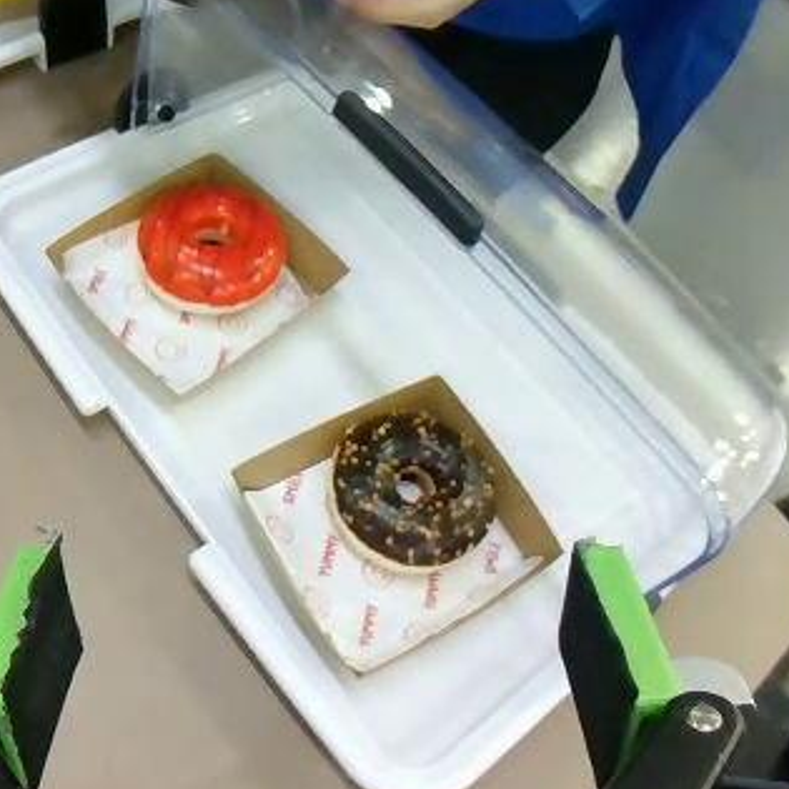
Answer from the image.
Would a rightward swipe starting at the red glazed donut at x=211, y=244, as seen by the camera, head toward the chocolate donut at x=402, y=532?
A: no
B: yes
B: yes
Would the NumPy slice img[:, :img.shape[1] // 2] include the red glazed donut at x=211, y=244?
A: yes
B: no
A: yes
